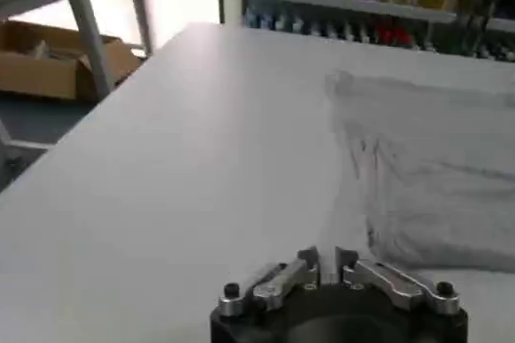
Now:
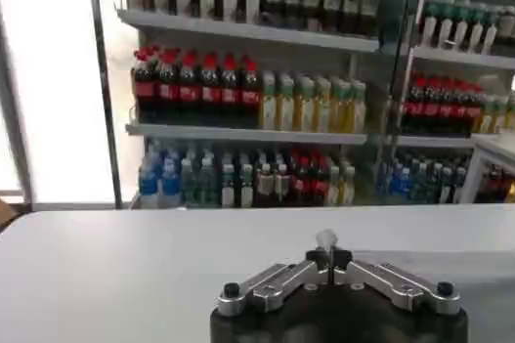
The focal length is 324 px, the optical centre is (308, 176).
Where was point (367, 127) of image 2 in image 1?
[458, 5]
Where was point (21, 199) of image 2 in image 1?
[143, 53]
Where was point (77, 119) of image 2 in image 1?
out of view
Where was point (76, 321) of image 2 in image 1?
[237, 71]
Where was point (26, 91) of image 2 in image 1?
out of view
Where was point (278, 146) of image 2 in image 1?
[364, 21]
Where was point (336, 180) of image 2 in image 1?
hidden
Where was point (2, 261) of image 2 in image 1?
[188, 42]
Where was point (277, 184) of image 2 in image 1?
hidden
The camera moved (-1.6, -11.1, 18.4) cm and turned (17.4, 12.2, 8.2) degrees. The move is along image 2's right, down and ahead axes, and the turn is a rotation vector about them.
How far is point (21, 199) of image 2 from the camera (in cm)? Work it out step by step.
Match in image 1: (143, 53)
Lens distortion: small
Without the rotation = (143, 53) rotated by (-17.4, -12.2, -8.2) degrees = (47, 178)
Disparity in x = 47 - 21 = 26 px
Pixels from centre = 47 - 308 = -261 px
Depth = (focal length * move right - pixels from centre * move ahead) / disparity = (324 * (-1.6) - (-261) * 18.4) / 26 = (-518.4 - (-4802.4)) / 26 = 4284 / 26 = 164.8 cm
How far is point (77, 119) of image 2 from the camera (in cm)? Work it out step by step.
Match in image 1: out of view, so can't triangulate
Depth ≈ 160.4 cm
